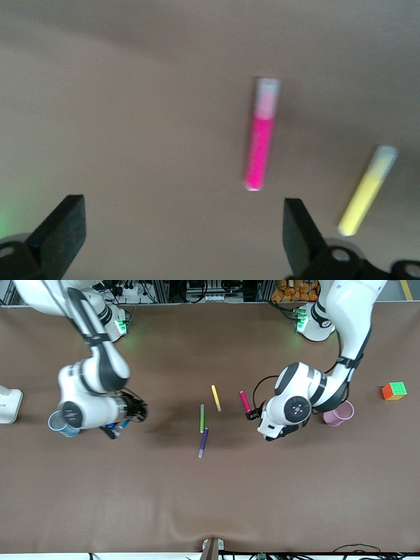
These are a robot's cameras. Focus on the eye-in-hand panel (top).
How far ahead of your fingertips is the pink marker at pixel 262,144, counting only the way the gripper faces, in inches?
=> Around 6.0 inches forward.
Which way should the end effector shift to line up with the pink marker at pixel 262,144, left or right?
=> Right, judging by the image.
